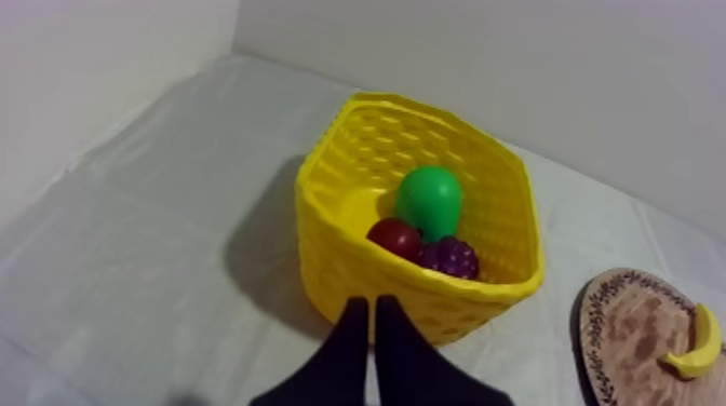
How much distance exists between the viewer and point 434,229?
1.281 ft

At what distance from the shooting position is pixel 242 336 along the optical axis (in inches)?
11.50

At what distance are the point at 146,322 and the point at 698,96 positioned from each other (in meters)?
0.817

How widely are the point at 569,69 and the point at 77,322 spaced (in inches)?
27.68

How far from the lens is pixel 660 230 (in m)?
0.529

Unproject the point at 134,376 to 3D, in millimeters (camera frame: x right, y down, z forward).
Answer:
(-162, 120, 247)

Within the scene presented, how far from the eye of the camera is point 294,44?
682 mm

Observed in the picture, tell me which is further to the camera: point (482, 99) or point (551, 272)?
point (482, 99)

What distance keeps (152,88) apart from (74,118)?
0.157m

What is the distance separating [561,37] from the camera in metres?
0.553

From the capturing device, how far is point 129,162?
1.367 feet

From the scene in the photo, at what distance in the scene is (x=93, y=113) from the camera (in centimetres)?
40.9

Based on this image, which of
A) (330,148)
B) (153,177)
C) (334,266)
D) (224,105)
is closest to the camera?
(334,266)

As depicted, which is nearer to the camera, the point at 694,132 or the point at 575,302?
the point at 575,302

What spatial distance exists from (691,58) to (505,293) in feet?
1.947

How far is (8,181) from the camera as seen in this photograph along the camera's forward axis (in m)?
0.300

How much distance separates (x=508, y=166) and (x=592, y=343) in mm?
190

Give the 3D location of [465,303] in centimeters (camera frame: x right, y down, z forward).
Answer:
(6.3, 6.0, 24.8)

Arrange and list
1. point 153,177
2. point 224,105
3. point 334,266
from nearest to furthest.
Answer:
point 334,266
point 153,177
point 224,105

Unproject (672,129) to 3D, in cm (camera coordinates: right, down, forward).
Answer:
(53.2, -13.4, 56.4)

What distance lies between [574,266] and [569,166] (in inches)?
11.51

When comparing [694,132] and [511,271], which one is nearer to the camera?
[511,271]

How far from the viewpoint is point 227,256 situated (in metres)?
0.349
